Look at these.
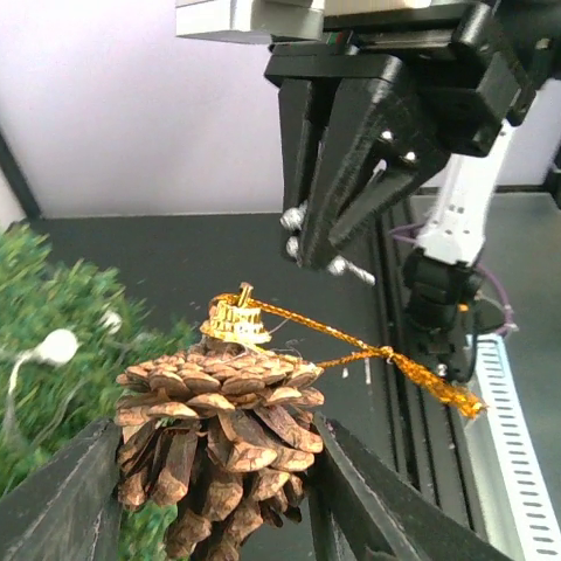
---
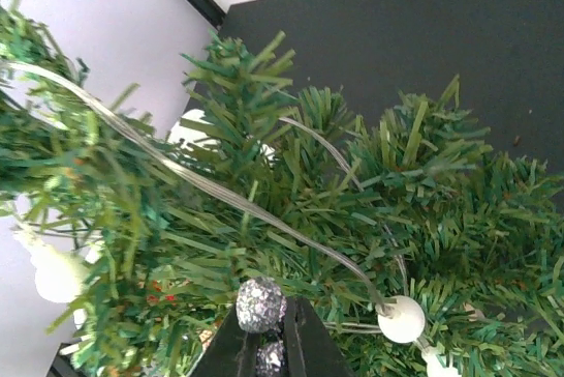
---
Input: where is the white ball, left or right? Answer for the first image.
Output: Left
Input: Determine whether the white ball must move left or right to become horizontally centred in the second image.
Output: Left
